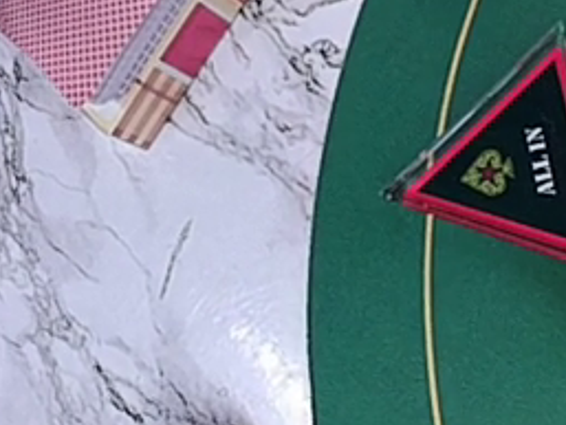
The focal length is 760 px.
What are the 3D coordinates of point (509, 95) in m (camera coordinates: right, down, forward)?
(0.062, -0.032, 0.200)

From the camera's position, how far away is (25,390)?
28.3 centimetres

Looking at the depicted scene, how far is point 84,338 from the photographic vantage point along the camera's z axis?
0.889 feet

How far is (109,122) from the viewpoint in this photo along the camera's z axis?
10.15 inches

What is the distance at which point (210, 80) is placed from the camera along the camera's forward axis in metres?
0.264

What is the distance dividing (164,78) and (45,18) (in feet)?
0.174

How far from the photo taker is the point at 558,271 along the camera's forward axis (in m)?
0.188

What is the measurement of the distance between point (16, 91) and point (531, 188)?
0.231 m

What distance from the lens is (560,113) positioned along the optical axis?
0.628 feet

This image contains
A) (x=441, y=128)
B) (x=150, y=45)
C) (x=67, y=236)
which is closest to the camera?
(x=441, y=128)

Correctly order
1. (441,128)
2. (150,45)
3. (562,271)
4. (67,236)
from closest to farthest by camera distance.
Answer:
(562,271) < (441,128) < (150,45) < (67,236)

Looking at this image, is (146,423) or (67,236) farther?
(67,236)

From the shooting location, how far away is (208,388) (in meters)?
0.239

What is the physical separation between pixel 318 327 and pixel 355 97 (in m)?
0.070

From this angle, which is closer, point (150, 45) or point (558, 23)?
point (558, 23)

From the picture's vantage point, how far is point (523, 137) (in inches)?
7.71

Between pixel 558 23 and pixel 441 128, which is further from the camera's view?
pixel 441 128

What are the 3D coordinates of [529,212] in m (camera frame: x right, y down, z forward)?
(0.064, 0.000, 0.192)

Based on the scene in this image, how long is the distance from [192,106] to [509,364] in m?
0.141

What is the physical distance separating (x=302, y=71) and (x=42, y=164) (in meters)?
0.123

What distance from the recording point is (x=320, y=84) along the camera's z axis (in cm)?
24.0

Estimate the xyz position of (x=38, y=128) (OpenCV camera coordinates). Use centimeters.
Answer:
(-10.3, -3.5, 30.8)

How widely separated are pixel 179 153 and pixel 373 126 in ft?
0.244
